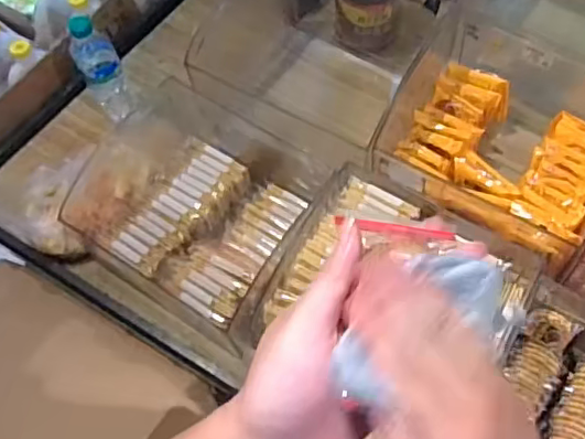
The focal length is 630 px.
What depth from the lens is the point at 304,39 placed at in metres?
1.117

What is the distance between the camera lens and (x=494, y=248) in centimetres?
85.2

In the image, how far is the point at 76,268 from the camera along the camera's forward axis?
103.4 cm

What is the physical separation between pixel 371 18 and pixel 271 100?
21.5cm

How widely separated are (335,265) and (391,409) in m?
0.078

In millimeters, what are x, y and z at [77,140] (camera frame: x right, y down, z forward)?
(-371, -142, 1184)

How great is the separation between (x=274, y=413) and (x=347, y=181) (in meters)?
0.575

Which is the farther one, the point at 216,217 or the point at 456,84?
the point at 216,217

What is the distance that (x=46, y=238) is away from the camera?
102.1 centimetres

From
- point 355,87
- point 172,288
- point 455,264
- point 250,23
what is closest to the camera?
point 455,264

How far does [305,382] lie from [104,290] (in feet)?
2.446

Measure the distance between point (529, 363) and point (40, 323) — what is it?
76.7 centimetres

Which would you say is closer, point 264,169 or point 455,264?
point 455,264

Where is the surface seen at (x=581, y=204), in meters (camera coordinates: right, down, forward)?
(0.401, -0.020, 0.832)

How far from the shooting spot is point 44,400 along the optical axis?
106.5 cm

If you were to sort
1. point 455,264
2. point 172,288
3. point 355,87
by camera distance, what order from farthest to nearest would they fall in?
point 355,87 → point 172,288 → point 455,264

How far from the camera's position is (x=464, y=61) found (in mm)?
989

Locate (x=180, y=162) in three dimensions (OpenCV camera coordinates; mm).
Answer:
(-175, -93, 1055)

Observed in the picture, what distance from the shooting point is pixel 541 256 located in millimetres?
800

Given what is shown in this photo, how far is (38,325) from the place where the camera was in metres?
1.101

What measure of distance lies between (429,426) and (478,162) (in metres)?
0.616

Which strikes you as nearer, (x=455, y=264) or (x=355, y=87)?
(x=455, y=264)

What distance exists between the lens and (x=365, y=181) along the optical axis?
2.862 ft
